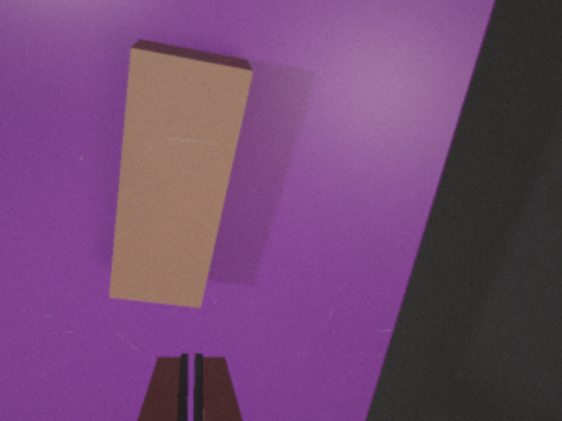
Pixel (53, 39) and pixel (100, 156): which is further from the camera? That's pixel (100, 156).
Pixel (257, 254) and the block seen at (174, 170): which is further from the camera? That's pixel (257, 254).
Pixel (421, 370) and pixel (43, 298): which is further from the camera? That's pixel (421, 370).
